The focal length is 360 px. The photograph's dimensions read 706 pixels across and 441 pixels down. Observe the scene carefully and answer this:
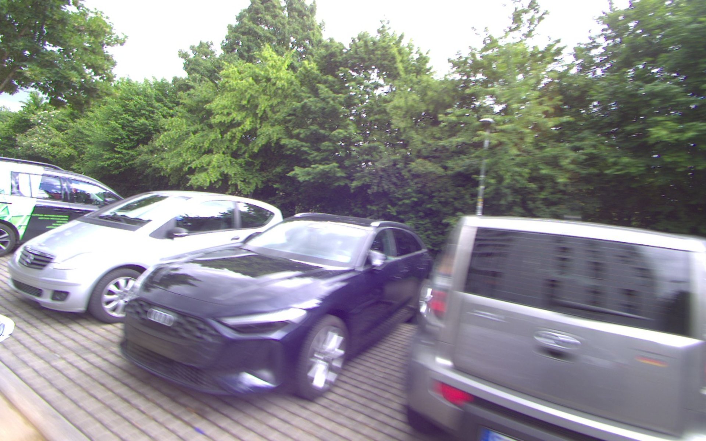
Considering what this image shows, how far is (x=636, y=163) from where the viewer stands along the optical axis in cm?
727

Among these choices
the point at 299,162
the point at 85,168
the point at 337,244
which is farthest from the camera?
the point at 85,168

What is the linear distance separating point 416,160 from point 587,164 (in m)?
4.41

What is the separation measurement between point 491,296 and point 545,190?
23.7 feet

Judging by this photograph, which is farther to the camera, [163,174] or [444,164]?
[163,174]

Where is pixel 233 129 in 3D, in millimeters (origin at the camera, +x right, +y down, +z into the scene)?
(-4692, -3783, 14077)

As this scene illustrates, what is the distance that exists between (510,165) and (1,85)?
1484 centimetres

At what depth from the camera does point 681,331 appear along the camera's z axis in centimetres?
169

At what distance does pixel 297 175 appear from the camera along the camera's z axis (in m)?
11.7

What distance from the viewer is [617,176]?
771cm

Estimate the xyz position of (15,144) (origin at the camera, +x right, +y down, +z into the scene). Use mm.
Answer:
(-23641, -5726, 25265)

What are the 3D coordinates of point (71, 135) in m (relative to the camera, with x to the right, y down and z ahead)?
(-17.36, -5.62, 22.24)

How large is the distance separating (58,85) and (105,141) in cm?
1067

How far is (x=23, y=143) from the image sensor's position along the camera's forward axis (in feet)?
74.5

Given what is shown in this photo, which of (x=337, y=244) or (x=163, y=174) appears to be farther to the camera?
(x=163, y=174)

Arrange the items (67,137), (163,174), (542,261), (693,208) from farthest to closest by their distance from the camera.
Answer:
(67,137) → (163,174) → (693,208) → (542,261)

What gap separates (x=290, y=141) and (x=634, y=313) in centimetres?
1165

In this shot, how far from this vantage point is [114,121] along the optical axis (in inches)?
760

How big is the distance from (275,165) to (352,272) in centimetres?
1179

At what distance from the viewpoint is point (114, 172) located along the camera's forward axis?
18590mm

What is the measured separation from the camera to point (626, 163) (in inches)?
280

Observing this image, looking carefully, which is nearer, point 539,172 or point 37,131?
point 539,172

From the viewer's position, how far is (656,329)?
6.88ft
